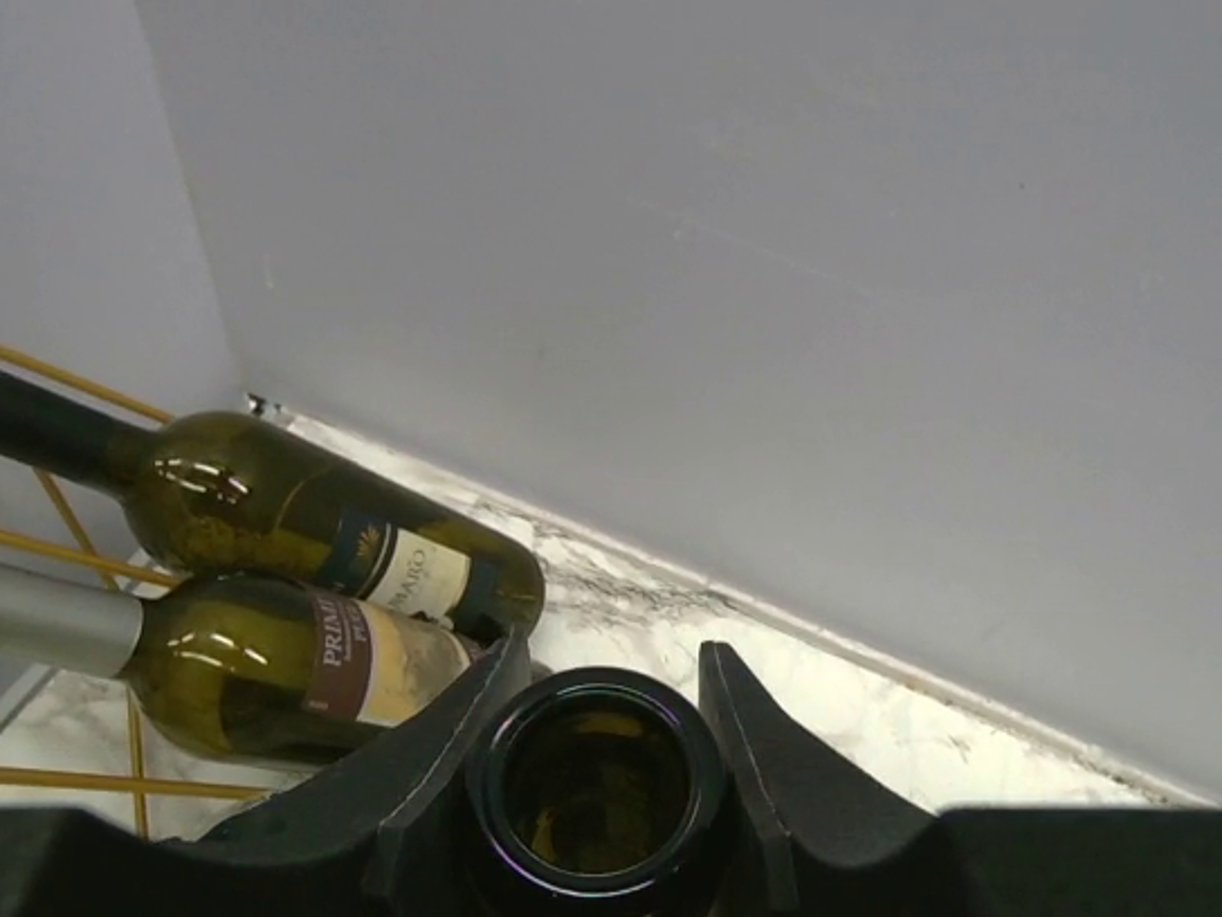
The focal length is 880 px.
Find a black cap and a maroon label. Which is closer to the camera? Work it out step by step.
Black cap: at (654, 897), depth ~ 9.4 cm
Maroon label: at (340, 679), depth ~ 33.0 cm
Comparison: 9.4 < 33.0
Closer to the camera: black cap
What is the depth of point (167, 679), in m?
0.30
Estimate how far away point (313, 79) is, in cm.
41.1
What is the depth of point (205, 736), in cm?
30.8
